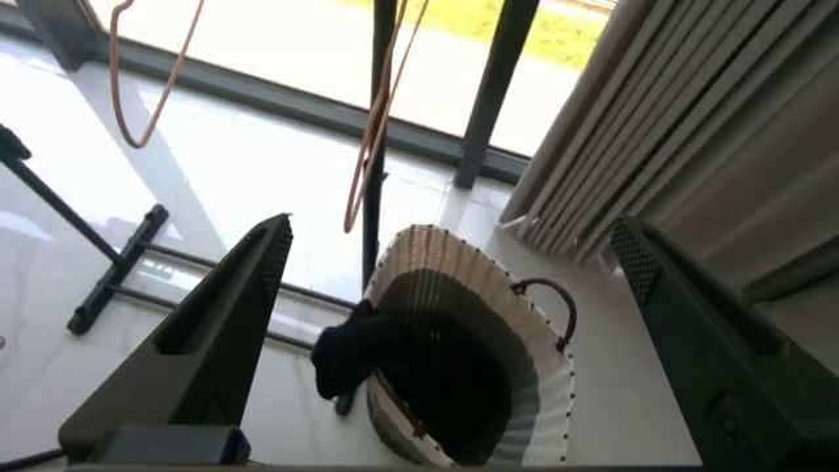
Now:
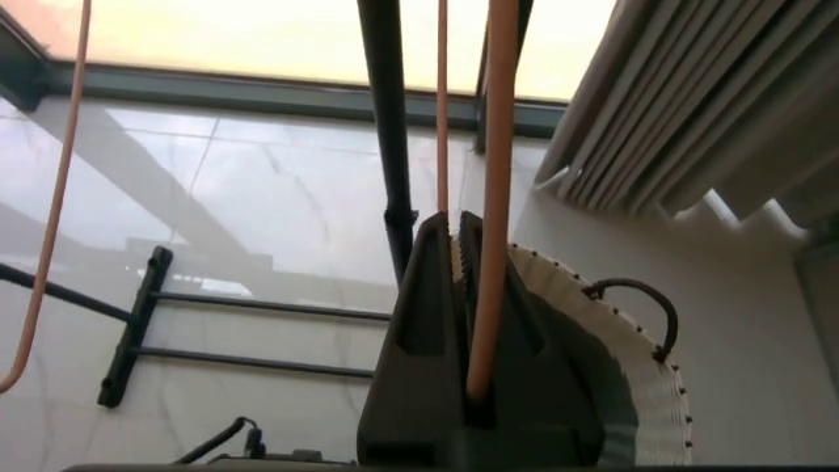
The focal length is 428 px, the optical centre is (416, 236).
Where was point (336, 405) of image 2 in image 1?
[284, 372]
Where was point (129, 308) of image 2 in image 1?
[118, 250]
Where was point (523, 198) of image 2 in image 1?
[488, 234]
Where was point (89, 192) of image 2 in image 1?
[107, 146]
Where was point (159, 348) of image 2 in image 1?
[136, 290]
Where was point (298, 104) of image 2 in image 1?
[309, 112]
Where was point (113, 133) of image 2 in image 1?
[135, 102]
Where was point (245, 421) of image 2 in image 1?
hidden
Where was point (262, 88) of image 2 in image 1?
[281, 93]
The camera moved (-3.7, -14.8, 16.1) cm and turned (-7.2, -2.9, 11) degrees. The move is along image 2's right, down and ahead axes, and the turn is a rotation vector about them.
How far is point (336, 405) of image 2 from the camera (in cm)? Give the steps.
In image 1: (284, 372)
Lens distortion: small
Corrected for the turn = (284, 372) rotated by (7.2, 2.9, -11) degrees = (333, 333)
Shift in y = 333 - 405 = -72 px
Pixels from centre = 333 - 236 = 97 px
Depth = (focal length * move down - pixels from centre * move ahead) / shift = (428 * (-14.8) - 97 * 16.1) / (-72) = (-6334.4 - 1561.7) / (-72) = -7896.1 / (-72) = 109.7 cm
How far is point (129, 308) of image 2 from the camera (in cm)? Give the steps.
In image 1: (118, 250)
Lens distortion: small
Corrected for the turn = (118, 250) rotated by (7.2, 2.9, -11) degrees = (153, 250)
Shift in y = 250 - 308 = -58 px
Pixels from centre = 250 - 236 = 14 px
Depth = (focal length * move down - pixels from centre * move ahead) / shift = (428 * (-14.8) - 14 * 16.1) / (-58) = (-6334.4 - 225.4) / (-58) = -6559.8 / (-58) = 113.1 cm
